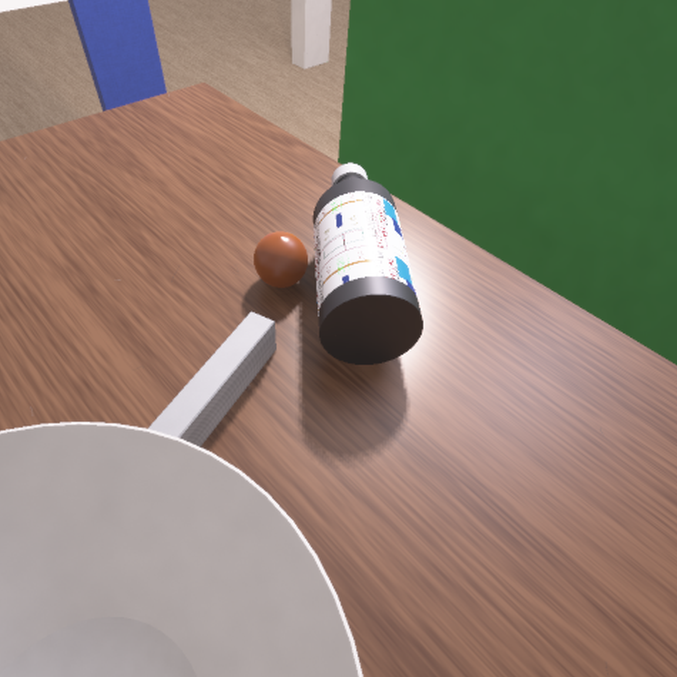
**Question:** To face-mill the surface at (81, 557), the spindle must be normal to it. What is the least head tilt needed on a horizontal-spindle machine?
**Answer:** About 41°.

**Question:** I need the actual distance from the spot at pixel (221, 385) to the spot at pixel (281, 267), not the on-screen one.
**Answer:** About 4 inches.

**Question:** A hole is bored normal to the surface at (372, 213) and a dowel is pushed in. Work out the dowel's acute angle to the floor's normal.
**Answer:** About 10°.

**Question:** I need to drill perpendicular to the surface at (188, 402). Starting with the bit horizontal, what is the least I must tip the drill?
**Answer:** About 90°.

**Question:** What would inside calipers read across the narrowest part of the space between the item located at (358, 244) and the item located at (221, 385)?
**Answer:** About 1 inch.

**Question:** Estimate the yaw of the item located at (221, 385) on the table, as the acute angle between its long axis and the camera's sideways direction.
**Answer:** About 64°.

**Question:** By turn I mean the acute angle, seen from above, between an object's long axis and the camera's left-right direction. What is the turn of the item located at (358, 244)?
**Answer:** About 86°.

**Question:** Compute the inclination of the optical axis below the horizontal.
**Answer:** About 48°.

